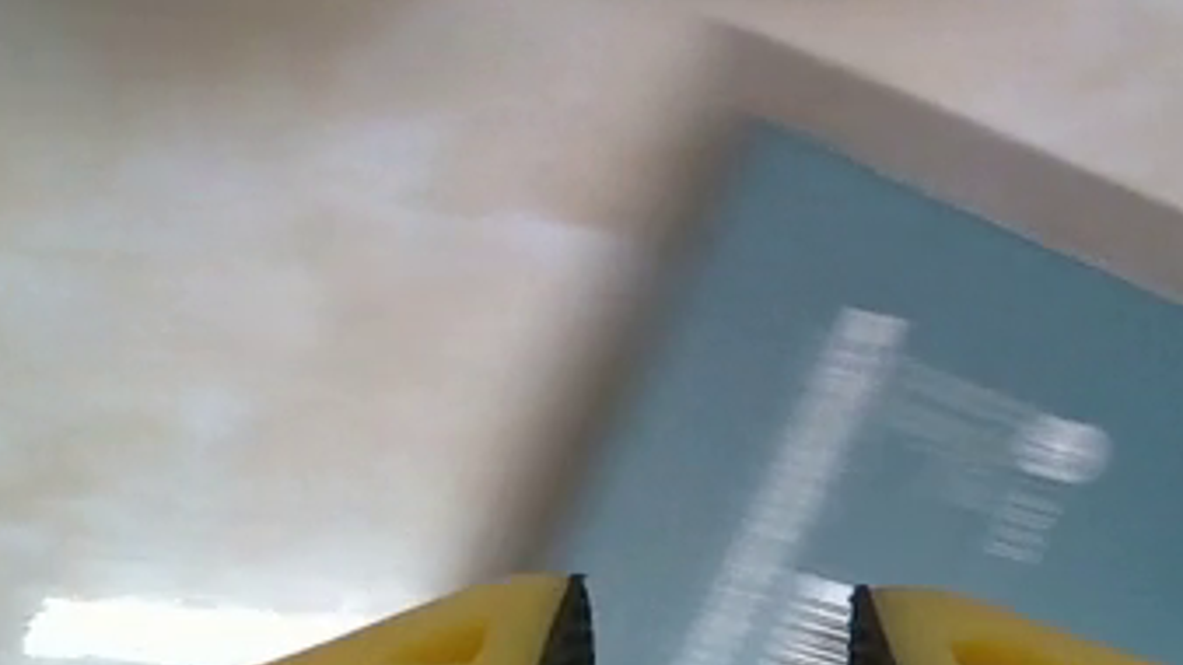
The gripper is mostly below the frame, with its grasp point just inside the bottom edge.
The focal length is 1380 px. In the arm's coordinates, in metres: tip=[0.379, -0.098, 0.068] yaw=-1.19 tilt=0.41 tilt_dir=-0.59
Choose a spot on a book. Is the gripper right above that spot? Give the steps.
Book: pixel (1156, 523)
Going straight down, the gripper lands at: (545, 365)
Error right in the picture ≈ 0.066 m
Error up in the picture ≈ -0.022 m
Picture right, in the arm's axes = (cos(yaw), sin(yaw)) = (cos(-1.19), sin(-1.19)) = (0.372, -0.928)
Picture up, in the arm's axes = (-sin(yaw), cos(yaw)) = (0.928, 0.372)
Move = error right × picture right + error up × picture up = 0.066 × (0.372, -0.928) + (-0.022) × (0.928, 0.372) = (0.004, -0.069) m
New position = tip + move = (0.379, -0.098) + (0.004, -0.069) = (0.383, -0.167) m
Length of the move = √(0.004² + (-0.069)²) = 0.069 m
Lined up (within 0.02 m)? 0.069 ≥ 0.02, so no
